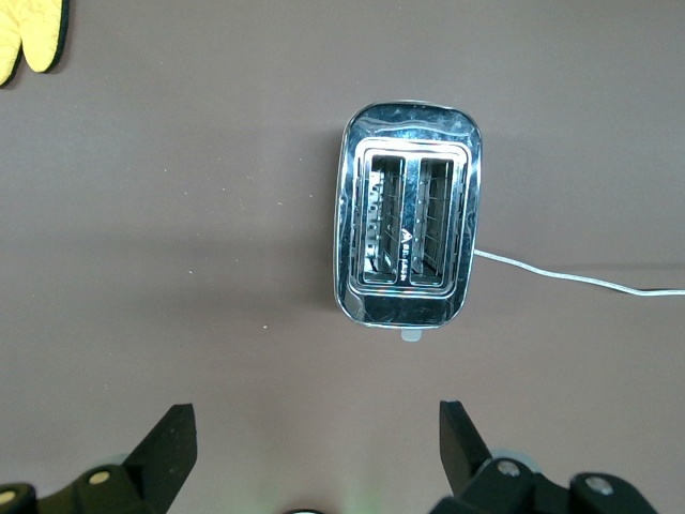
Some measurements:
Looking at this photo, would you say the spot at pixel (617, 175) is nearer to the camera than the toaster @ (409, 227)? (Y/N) N
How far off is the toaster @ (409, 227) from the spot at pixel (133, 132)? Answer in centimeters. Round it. around 43 centimeters
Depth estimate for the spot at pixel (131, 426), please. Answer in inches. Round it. around 27 inches
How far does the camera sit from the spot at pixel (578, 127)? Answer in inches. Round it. around 24 inches
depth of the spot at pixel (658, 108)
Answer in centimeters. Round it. around 60 centimeters
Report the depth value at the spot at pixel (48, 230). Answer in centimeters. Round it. around 62 centimeters
